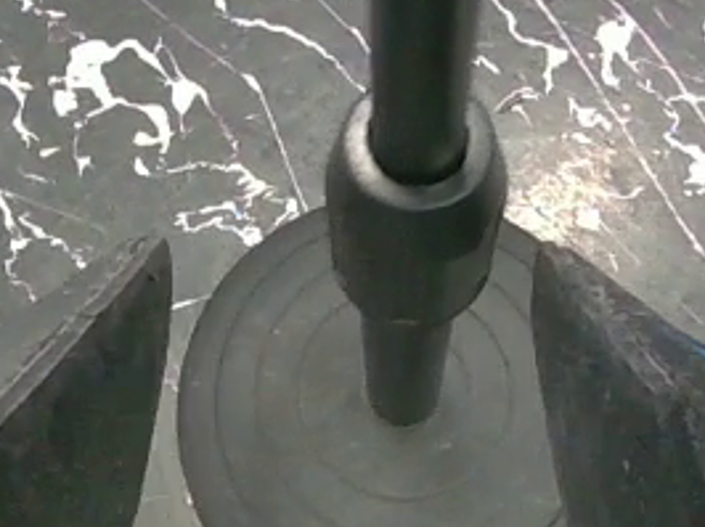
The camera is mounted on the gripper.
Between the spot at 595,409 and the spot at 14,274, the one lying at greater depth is the spot at 14,274.
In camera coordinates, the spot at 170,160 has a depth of 28.8 centimeters.
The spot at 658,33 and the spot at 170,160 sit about 14.5 centimeters from each other.
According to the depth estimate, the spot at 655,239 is 28.1 centimeters from the camera.
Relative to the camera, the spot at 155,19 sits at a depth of 30.0 centimeters.
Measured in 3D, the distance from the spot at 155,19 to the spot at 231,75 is 3.0 centimeters.
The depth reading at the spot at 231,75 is 29.5 centimeters.
